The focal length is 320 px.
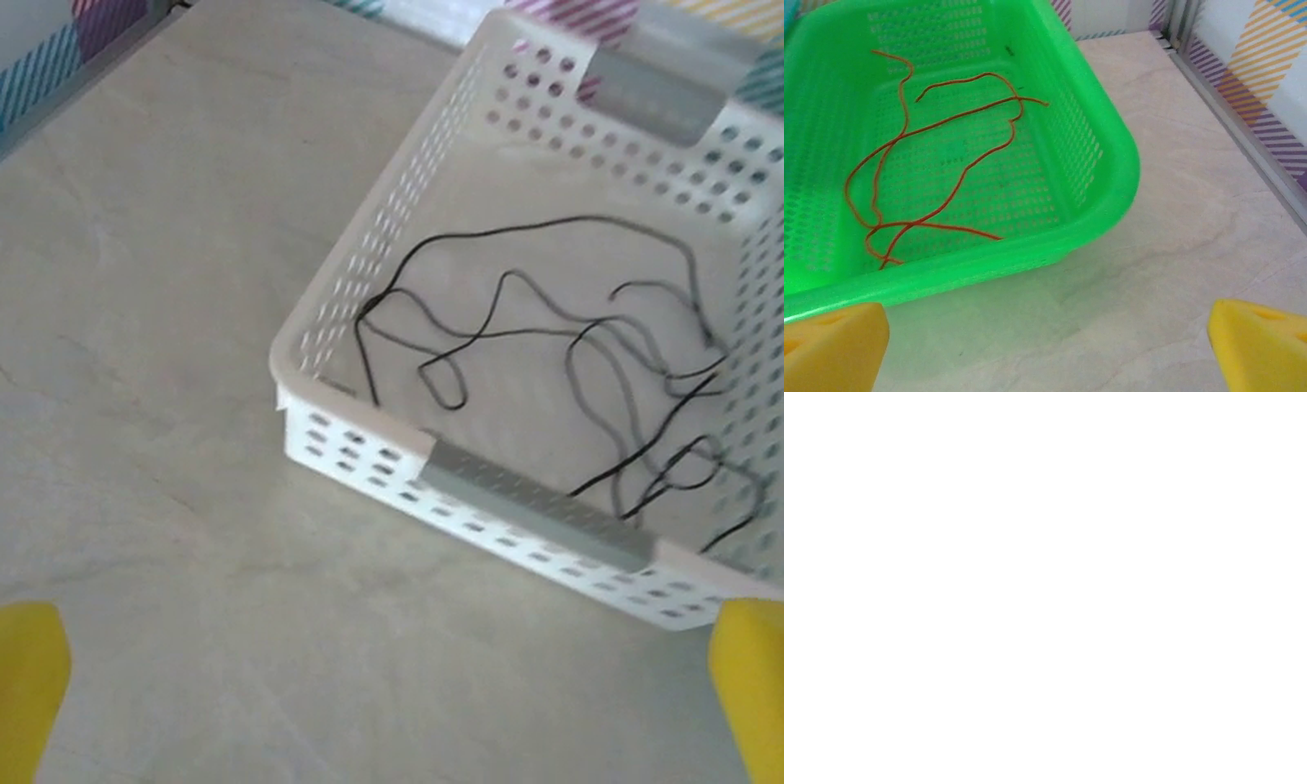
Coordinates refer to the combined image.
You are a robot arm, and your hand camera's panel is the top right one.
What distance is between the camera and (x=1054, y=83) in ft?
0.96

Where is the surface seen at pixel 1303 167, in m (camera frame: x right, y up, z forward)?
(0.276, 0.031, 0.335)

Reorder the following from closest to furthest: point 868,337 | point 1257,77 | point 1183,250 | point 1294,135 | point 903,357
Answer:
point 868,337 < point 903,357 < point 1183,250 < point 1294,135 < point 1257,77

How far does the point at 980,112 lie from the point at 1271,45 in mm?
336

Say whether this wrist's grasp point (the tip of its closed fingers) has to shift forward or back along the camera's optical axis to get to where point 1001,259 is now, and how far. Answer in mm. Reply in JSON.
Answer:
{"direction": "forward", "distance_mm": 70}

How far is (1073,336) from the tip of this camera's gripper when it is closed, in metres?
0.15

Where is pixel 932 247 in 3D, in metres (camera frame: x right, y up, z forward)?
(-0.091, -0.043, 0.270)

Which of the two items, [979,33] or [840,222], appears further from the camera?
[979,33]

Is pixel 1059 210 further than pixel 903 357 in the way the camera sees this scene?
Yes

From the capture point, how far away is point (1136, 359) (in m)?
0.22

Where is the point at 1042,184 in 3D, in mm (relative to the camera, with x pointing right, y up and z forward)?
(1, 12, 303)

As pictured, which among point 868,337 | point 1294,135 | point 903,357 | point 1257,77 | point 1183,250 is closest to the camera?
point 868,337

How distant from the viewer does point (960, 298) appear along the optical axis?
24.9 centimetres

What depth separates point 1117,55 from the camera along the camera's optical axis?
44.0 cm

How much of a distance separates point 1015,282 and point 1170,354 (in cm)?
12.2

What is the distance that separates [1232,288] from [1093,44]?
37.0cm

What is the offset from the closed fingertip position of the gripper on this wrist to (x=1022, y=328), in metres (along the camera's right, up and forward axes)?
(-0.016, -0.060, 0.140)

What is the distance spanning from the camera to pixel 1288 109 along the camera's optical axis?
13.72 inches

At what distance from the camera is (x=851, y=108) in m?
0.36

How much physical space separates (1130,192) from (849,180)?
0.27 meters

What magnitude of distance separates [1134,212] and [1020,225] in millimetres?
102

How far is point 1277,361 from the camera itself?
0.07m

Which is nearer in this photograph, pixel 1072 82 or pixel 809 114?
pixel 1072 82

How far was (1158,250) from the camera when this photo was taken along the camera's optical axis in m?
0.26

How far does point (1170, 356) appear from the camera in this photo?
216 mm

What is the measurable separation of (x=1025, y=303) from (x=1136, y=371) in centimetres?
8.9

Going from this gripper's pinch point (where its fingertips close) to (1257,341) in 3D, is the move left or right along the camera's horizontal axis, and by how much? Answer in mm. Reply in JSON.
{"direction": "right", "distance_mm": 48}
